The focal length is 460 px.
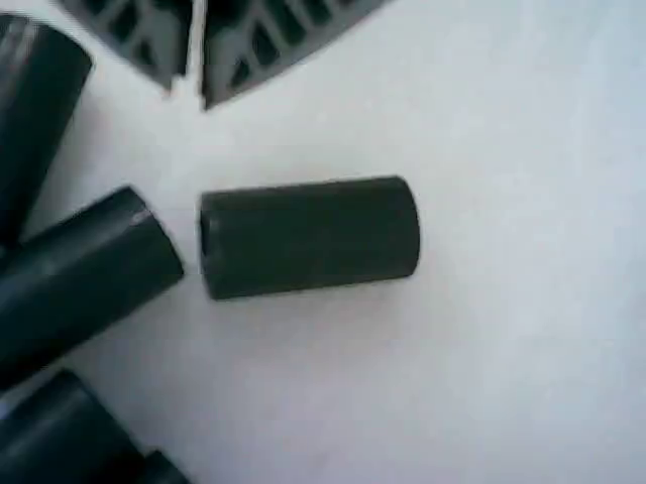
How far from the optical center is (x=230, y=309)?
0.208 metres

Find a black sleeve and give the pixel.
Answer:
[308,237]
